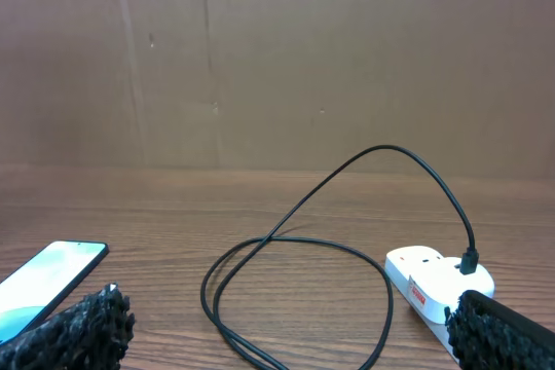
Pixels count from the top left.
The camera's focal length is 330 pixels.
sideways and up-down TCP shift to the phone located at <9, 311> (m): 0.274 to the left, then 0.170 down
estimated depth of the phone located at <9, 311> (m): 0.314
